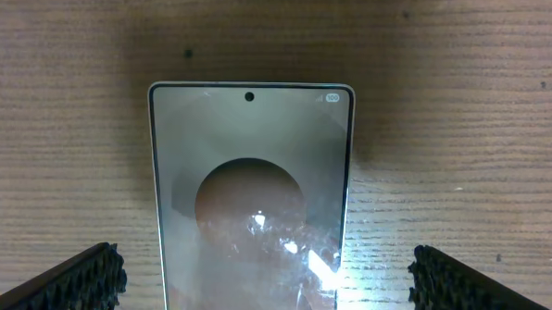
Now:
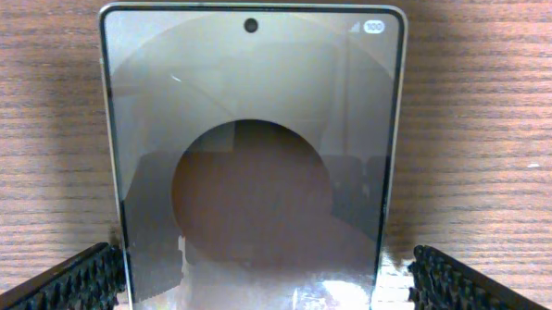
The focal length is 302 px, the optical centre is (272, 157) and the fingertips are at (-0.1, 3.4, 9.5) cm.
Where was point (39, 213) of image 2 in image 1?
[101, 219]
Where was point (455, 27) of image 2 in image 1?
[394, 92]
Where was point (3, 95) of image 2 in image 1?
[81, 138]
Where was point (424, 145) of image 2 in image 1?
[376, 173]
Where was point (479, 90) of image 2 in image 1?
[414, 136]
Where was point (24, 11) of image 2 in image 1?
[98, 83]
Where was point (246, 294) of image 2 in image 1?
[246, 282]
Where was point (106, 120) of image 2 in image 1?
[151, 155]
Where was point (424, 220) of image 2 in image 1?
[379, 228]
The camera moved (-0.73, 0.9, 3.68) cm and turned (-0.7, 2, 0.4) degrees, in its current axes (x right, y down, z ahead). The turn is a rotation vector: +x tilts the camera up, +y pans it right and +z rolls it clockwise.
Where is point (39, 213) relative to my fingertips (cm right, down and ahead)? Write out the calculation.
Same point in image 1: (101, 219)
Lens distortion: small
Without the rotation = (101, 219) rotated by (0.7, -2, -0.4) degrees = (88, 218)
Disparity in x = 88 - 39 = 49 px
Pixels from centre = 88 - 272 = -184 px
Depth = (focal length * move right - pixels from centre * move ahead) / disparity = (302 * (-0.73) - (-184) * 3.68) / 49 = (-220.46 - (-677.12)) / 49 = 456.66 / 49 = 9.3 cm
Right of the camera = (x - centre x) * depth / focal length = (39 - 272) * 9.3 / 302 = -7.2 cm
Down from the camera = (y - centre y) * depth / focal length = (213 - 157) * 9.3 / 302 = 1.7 cm
Offset = (right, down, depth) - fingertips = (-7.2, 1.7, 9.3) - (-0.1, 3.4, 9.5) = (-7.1, -1.7, -0.2) cm
Between the fingers? no
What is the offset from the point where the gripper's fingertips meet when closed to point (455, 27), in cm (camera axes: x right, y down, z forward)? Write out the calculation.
Same point in image 1: (394, 92)
Lens distortion: small
Without the rotation = (394, 92) rotated by (0.7, -2, -0.4) degrees = (382, 88)
Disparity in x = 382 - 455 = -73 px
Pixels from centre = 382 - 272 = 110 px
Depth = (focal length * move right - pixels from centre * move ahead) / disparity = (302 * (-0.73) - 110 * 3.68) / (-73) = (-220.46 - 404.8) / (-73) = -625.26 / (-73) = 8.6 cm
Right of the camera = (x - centre x) * depth / focal length = (455 - 272) * 8.6 / 302 = 5.2 cm
Down from the camera = (y - centre y) * depth / focal length = (27 - 157) * 8.6 / 302 = -3.7 cm
Offset = (right, down, depth) - fingertips = (5.2, -3.7, 8.6) - (-0.1, 3.4, 9.5) = (5.3, -7.1, -0.9) cm
Between the fingers? no
